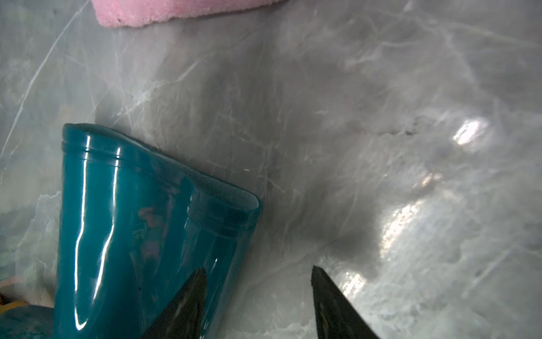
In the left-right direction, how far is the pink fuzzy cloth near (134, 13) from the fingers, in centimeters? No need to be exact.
Left by 9 centimeters.
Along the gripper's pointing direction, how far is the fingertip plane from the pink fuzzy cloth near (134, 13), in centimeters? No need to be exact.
10 centimeters.
